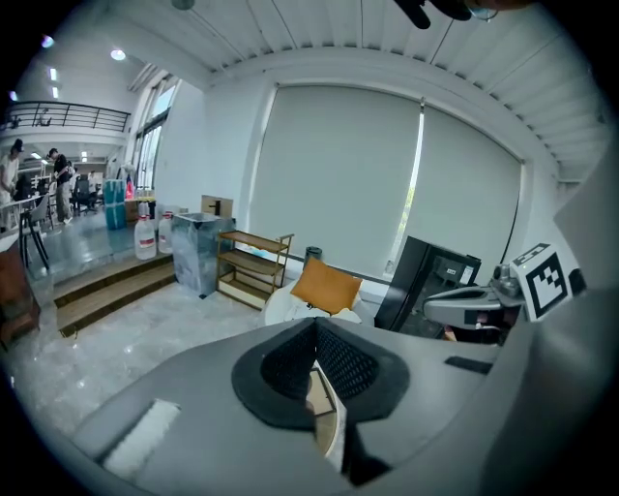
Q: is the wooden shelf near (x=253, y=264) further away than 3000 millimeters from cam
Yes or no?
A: no
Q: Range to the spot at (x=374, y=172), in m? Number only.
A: 1.290
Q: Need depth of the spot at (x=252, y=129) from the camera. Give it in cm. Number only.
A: 126.1
